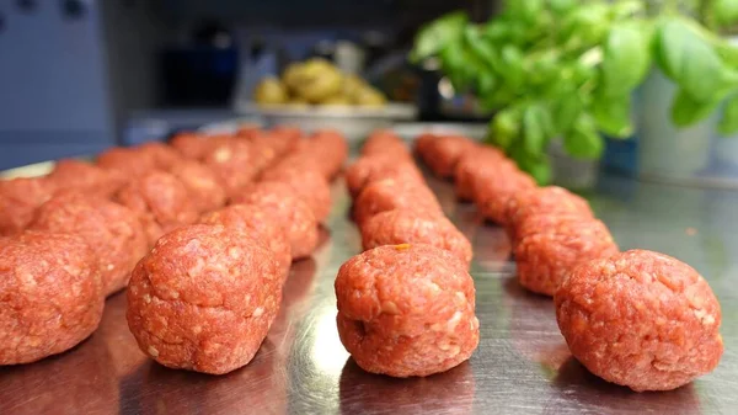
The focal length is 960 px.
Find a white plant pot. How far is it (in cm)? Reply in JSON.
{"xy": [669, 138], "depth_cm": 89.5}
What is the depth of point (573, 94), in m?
0.750
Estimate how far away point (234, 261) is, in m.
0.487
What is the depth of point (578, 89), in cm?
76.3
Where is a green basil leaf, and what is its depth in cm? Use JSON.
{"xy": [691, 62], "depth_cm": 69.9}
